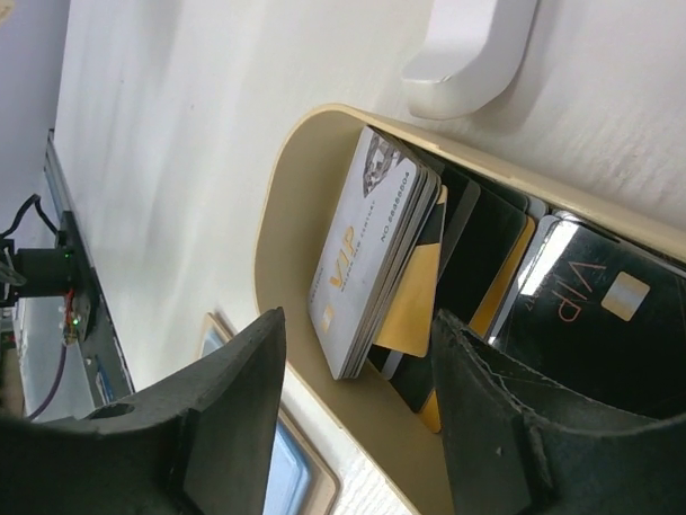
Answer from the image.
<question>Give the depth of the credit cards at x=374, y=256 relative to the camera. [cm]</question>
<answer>16.5 cm</answer>
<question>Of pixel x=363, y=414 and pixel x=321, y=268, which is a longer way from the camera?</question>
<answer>pixel x=321, y=268</answer>
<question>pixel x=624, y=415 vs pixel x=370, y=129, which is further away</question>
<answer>pixel x=370, y=129</answer>
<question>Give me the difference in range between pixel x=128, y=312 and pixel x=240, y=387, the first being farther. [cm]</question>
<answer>40.2 cm</answer>
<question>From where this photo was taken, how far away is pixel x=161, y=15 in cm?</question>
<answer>42.1 cm</answer>
